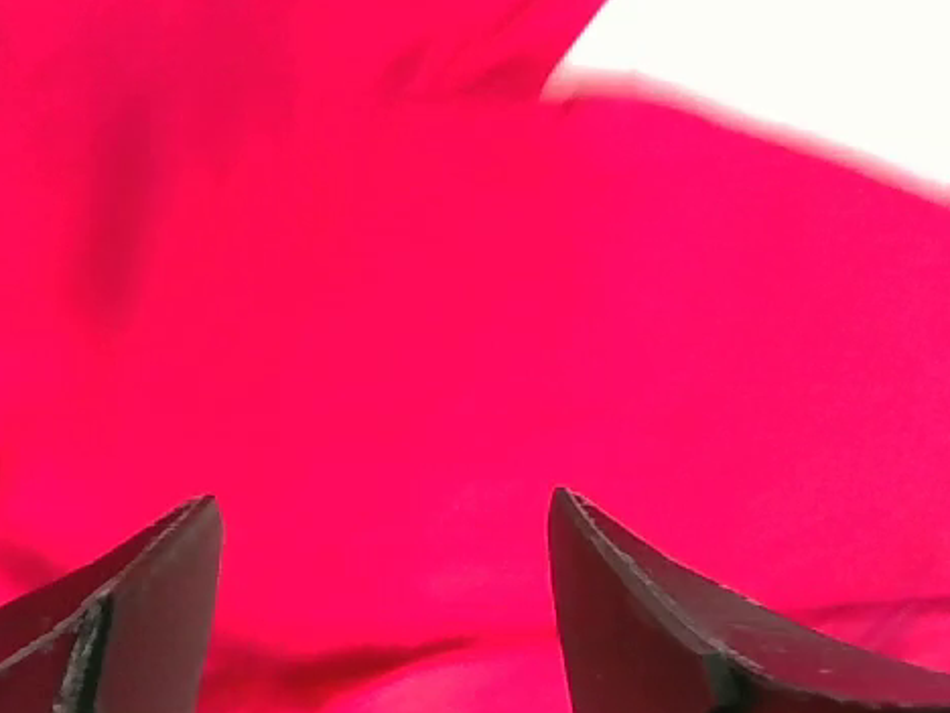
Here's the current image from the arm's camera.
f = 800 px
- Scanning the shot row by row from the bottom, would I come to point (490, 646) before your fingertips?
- Yes.
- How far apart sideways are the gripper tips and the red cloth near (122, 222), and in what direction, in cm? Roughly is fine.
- The lateral shift required before the jaws line up with the red cloth near (122, 222) is 6cm to the left.
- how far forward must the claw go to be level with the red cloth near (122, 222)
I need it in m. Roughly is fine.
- The axial distance from the jaws to the red cloth near (122, 222) is 0.07m.
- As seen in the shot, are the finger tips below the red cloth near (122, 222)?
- Yes.
